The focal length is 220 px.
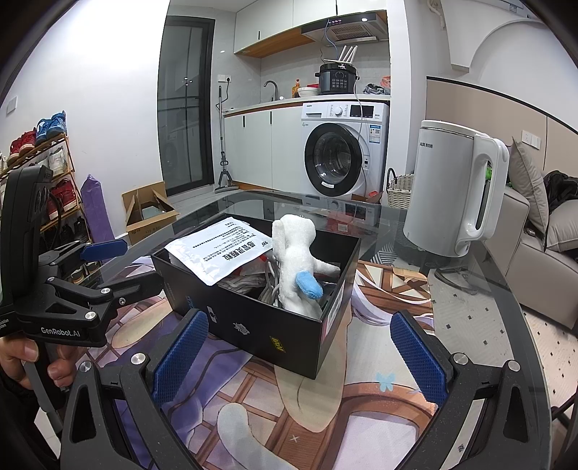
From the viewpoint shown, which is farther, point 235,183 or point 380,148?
point 235,183

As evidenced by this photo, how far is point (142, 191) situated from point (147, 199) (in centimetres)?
6.8

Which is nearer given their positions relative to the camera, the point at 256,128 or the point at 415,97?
the point at 415,97

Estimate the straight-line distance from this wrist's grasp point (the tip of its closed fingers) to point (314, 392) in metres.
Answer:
0.078

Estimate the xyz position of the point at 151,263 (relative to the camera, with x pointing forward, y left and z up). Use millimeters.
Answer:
(300, 240, -21)

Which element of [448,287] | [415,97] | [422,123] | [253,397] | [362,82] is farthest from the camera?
[362,82]

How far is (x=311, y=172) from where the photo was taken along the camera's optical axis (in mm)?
1448

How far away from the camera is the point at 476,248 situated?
0.353m

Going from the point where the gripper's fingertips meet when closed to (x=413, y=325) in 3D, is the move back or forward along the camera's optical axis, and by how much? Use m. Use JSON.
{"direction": "back", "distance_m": 0.044}

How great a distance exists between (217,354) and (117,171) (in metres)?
1.525

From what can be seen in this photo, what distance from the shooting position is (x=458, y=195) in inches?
10.93

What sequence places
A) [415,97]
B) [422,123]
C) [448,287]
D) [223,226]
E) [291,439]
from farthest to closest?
[415,97]
[422,123]
[448,287]
[223,226]
[291,439]

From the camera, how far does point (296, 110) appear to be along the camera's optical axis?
144.4cm

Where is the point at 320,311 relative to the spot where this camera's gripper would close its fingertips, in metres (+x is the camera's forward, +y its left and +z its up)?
(0.041, -0.015, -0.012)

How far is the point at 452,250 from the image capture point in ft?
1.048

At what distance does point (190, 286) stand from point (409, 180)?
49.27 inches

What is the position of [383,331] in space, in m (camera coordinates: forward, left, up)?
(0.200, -0.083, -0.081)

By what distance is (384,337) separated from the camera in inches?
7.60

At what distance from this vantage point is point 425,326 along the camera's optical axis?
199mm

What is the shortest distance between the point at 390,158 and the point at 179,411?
1373mm

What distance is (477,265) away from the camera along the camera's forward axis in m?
0.307

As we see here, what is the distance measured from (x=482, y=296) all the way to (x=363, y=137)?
117.4 cm

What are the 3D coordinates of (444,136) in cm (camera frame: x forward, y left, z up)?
(25.3, -22.3, 17.4)

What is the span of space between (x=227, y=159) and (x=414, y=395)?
255.8 centimetres

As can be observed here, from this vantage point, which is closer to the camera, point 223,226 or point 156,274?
point 156,274

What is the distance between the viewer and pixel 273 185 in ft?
6.427

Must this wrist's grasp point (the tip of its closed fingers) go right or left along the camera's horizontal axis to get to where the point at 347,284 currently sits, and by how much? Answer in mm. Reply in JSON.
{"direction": "right", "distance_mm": 40}
